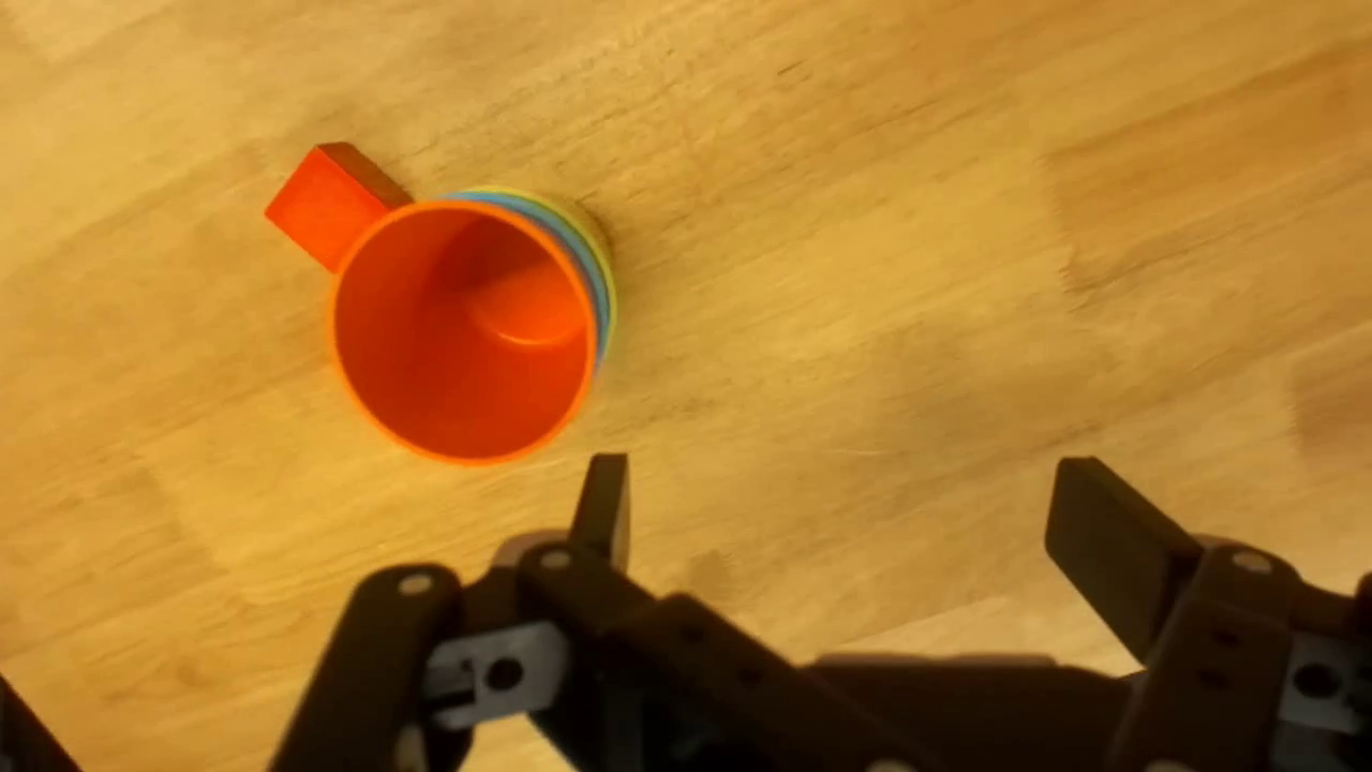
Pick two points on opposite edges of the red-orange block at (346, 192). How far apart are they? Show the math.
Actual size ≈ 4.4 cm
Opposite edges: (300, 245), (372, 163)
Size in the image = √((372 - 300)² + (245 - 163)²) = 109 px
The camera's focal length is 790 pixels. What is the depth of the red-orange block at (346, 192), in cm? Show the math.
Distance from the camera = focal length × actual size / size in the image = 790 × 4.4 / 109 = 31.9 cm
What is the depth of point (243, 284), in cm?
34.7
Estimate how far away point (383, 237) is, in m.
0.248
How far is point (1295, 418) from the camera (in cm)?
35.9
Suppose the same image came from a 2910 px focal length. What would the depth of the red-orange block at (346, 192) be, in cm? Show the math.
Distance from the camera = focal length × actual size / size in the image = 2910 × 4.4 / 109 = 117.5 cm
